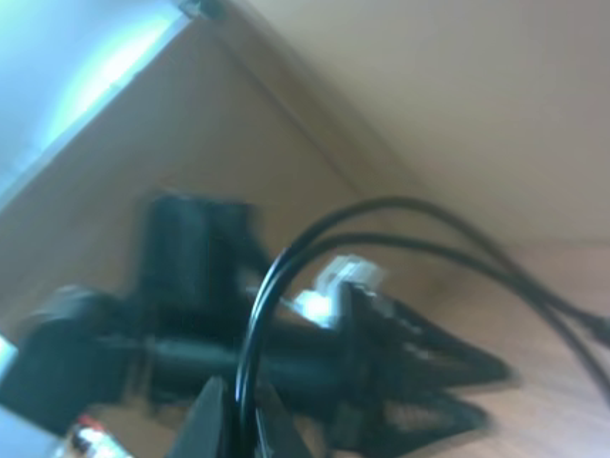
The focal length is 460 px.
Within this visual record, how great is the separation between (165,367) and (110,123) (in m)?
0.641

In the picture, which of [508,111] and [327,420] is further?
[508,111]

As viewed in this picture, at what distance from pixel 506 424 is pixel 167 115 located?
68.9 centimetres

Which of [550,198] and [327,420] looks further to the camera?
[550,198]

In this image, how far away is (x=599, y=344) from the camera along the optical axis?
61.0 centimetres

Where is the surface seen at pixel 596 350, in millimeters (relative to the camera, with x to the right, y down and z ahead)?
(348, 147, 606)

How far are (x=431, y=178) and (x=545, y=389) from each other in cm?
42.8

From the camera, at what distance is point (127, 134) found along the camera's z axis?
0.767m

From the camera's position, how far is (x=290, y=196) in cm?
88.7

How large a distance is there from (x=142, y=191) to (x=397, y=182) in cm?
49.9

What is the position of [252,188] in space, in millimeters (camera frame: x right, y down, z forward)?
(-100, -76, 858)

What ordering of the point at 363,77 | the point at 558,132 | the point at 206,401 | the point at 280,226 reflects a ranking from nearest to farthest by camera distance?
1. the point at 206,401
2. the point at 558,132
3. the point at 363,77
4. the point at 280,226

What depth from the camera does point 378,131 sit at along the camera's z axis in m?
0.899

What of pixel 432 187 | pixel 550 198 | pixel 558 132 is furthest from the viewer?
pixel 432 187

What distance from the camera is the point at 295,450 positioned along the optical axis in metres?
0.063

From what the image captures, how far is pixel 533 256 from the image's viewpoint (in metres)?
0.803

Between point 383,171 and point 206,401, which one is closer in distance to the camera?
point 206,401

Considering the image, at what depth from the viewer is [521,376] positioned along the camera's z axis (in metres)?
0.653

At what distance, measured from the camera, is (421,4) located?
2.072 feet

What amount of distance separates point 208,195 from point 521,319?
53.5 centimetres

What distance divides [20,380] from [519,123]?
27.00 inches

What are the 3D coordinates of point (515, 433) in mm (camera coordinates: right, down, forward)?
(253, 248, 597)

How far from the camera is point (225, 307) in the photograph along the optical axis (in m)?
0.242
